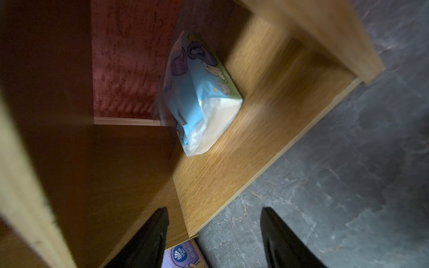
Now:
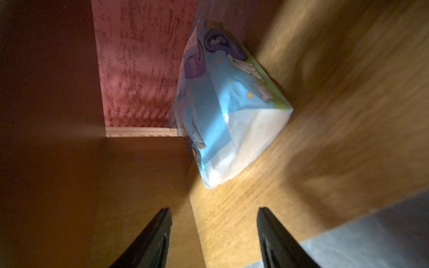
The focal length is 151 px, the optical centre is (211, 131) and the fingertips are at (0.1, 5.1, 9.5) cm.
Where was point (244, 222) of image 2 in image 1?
[215, 182]
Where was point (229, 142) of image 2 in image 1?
[202, 119]
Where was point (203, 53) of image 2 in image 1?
[186, 57]
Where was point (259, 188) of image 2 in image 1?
[224, 155]
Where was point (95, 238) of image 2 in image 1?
[91, 207]
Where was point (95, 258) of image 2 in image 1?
[92, 221]
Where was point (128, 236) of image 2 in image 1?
[119, 205]
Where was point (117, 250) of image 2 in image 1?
[110, 215]
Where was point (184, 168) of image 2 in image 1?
[167, 153]
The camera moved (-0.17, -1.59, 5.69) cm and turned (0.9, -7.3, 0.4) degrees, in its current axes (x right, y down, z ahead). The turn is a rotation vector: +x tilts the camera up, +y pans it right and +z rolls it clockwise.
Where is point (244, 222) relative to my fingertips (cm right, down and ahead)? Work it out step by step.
Same point in image 1: (215, 182)
Lens distortion: small
With the camera's turn undone = (215, 182) rotated by (-0.9, 7.3, -0.4) degrees = (235, 185)
Parallax in y = 185 - 222 = -37 px
Pixels from centre = 185 - 131 = 54 px
Depth = (focal length * move down - pixels from centre * move ahead) / parallax = (151 * (-1.59) - 54 * 5.69) / (-37) = (-240.09 - 307.26) / (-37) = -547.35 / (-37) = 14.8 cm
Right of the camera ~ 3.3 cm
Down from the camera ~ 8.4 cm
Offset = (right, down, depth) - fingertips = (3.3, 8.4, 14.8) - (0.1, 5.1, 9.5) = (3.2, 3.3, 5.3) cm
Between the fingers? no
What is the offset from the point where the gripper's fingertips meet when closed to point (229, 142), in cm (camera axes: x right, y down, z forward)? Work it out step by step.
Same point in image 1: (202, 119)
Lens distortion: small, but non-square pixels can throw off triangulation
Depth by eye ~ 11.5 cm
Right of the camera = (x - centre x) * depth / focal length = (229 - 211) * 11.5 / 151 = 1.4 cm
Down from the camera = (y - centre y) * depth / focal length = (142 - 131) * 11.5 / 151 = 0.8 cm
Offset = (right, down, depth) - fingertips = (1.4, 0.8, 11.5) - (0.1, 5.1, 9.5) = (1.3, -4.3, 2.0) cm
Between the fingers? no
